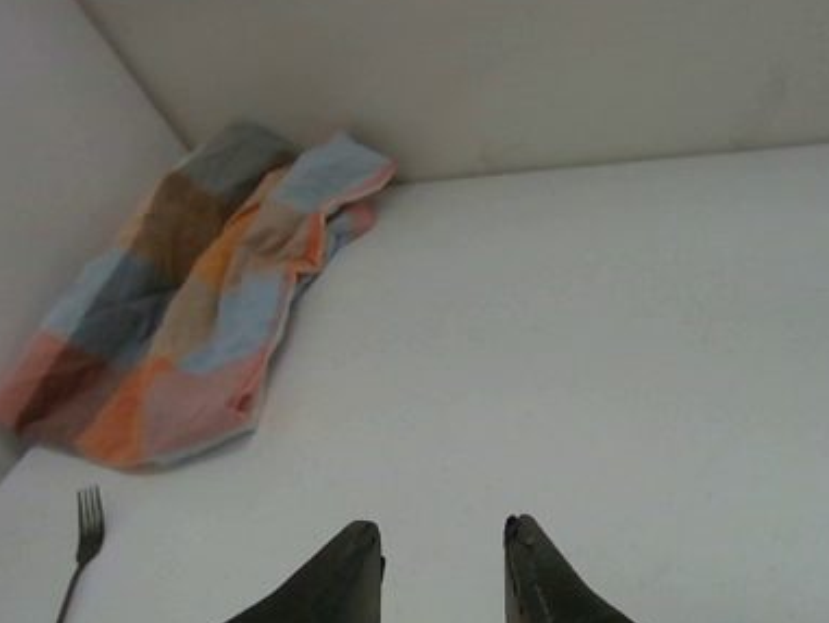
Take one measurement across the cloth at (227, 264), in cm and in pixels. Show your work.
Real span ≈ 36.6 cm
Edges: (88, 457), (312, 149)
Span in the image = √((312 - 88)² + (457 - 149)²) = 381 px
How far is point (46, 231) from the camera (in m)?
0.823
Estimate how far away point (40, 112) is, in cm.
81.0
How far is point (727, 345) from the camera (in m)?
0.524
